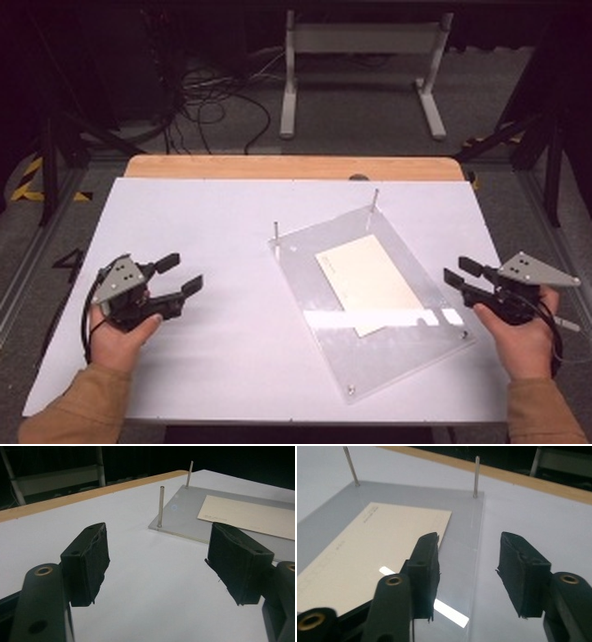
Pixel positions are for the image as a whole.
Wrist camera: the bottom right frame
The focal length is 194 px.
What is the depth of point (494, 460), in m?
1.80
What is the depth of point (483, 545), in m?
0.24
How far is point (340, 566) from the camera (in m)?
0.21
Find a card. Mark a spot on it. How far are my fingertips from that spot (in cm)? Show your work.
Where the fingertips would meet: at (467, 546), depth: about 11.2 cm
Card: at (365, 553), depth: about 22.8 cm
Ahead = object depth - fingertip depth = 22.8 - 11.2 = 11.6 cm
Right of the fingertips: about -11.1 cm
Down from the fingertips: about 1.5 cm
Distance = sqrt(ahead^2 + right^2 + down^2) = sqrt(11.6^2 + (-11.1)^2 + 1.5^2) = 16.1 cm
